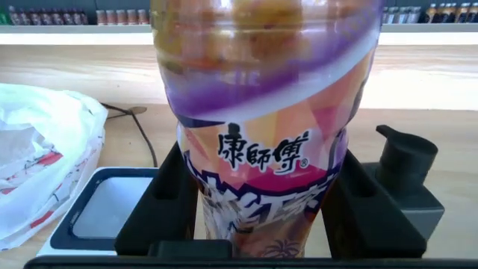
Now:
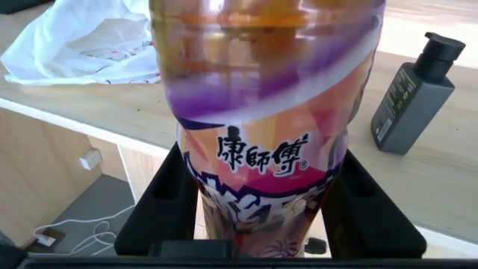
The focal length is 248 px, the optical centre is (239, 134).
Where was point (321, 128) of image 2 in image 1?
on the gripper
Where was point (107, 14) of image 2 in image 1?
out of view
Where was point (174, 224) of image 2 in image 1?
on the gripper
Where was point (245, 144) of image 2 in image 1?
moved
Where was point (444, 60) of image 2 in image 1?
[418, 171]
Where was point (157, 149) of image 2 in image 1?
out of view
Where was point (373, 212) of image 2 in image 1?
on the gripper
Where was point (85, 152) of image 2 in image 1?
out of view
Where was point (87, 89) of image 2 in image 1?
out of view
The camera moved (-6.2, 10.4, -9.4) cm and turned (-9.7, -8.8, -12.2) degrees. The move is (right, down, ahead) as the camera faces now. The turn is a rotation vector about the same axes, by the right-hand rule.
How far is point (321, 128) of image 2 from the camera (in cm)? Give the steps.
Match in image 1: it moves with the camera, so can't triangulate
Estimated depth ≈ 6.7 cm
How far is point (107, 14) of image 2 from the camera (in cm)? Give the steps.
Match in image 1: out of view, so can't triangulate
Estimated depth ≈ 56.0 cm
